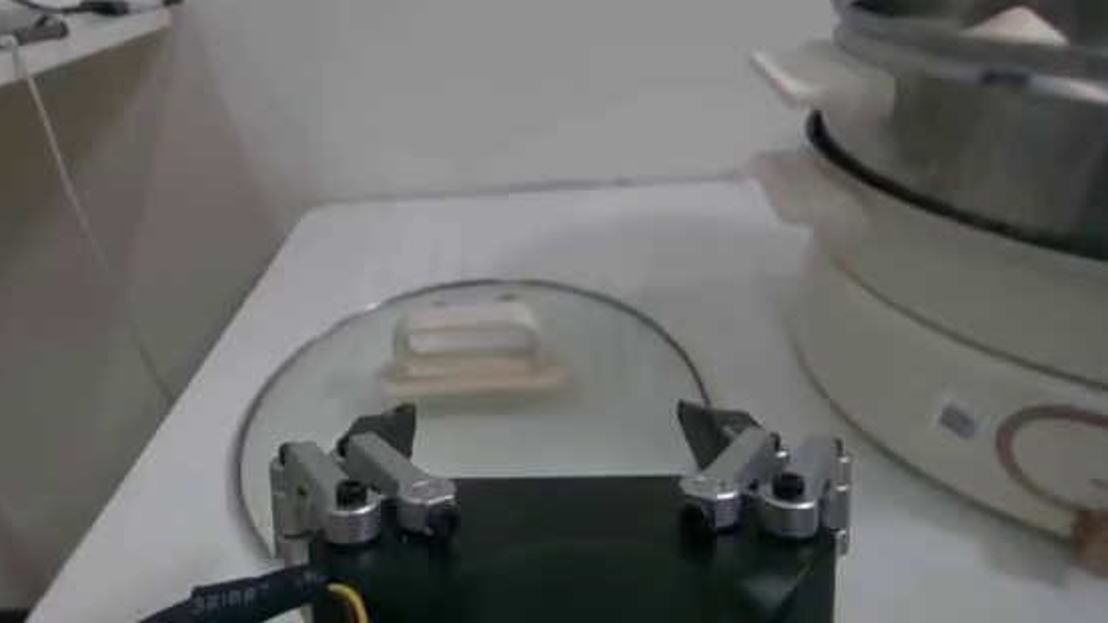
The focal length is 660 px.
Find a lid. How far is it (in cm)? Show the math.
Position in the image: (541, 375)
Opposite edges: (242, 433), (688, 357)
Apparent span = √((688 - 242)² + (433 - 357)²) = 452 px
Real span ≈ 28.6 cm
Distance = focal length × real span / apparent span = 660 × 28.6 / 452 = 41.8 cm
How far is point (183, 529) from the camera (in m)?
0.344
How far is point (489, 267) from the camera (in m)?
0.564
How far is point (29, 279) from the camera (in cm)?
76.1
